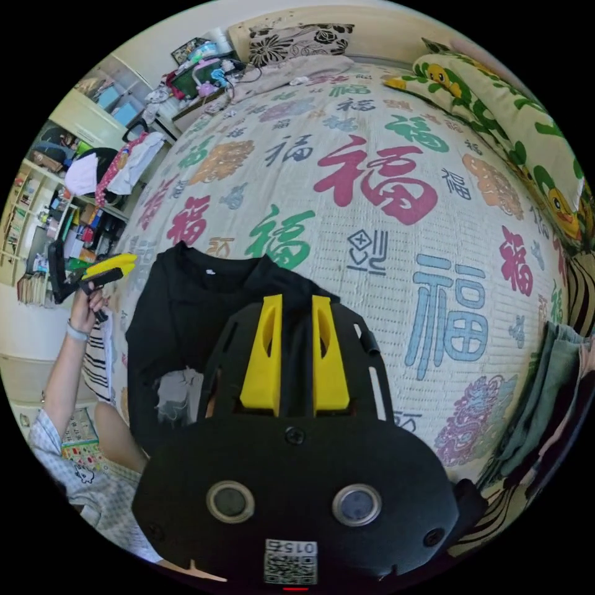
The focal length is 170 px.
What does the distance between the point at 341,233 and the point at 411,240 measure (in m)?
0.124

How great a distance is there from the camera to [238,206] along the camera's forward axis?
0.345 m

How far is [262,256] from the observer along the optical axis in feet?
1.000

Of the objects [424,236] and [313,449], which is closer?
[313,449]

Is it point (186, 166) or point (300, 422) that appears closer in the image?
point (300, 422)

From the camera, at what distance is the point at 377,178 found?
0.884ft

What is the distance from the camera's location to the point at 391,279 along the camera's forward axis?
0.814ft

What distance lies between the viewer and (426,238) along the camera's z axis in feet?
0.780

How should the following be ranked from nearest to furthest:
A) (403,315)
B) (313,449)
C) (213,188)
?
(313,449) → (403,315) → (213,188)

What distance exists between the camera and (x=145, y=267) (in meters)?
0.433

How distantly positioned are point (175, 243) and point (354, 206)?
0.458 m

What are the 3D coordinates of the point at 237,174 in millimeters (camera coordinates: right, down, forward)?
(-153, -339, 368)

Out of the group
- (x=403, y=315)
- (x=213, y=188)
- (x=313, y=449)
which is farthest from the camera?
(x=213, y=188)

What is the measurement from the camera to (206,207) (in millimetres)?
379

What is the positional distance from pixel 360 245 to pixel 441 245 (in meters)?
0.153

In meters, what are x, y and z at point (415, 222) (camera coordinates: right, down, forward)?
(0.212, -0.142, 0.244)

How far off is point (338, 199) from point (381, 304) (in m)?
0.203

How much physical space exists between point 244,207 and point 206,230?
110mm

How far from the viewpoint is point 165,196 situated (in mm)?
476

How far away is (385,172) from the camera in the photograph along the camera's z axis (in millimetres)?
266

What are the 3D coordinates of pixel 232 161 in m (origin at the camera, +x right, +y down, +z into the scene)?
(-0.185, -0.414, 0.387)

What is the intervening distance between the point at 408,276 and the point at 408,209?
0.130 m

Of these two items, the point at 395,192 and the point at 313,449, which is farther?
the point at 395,192
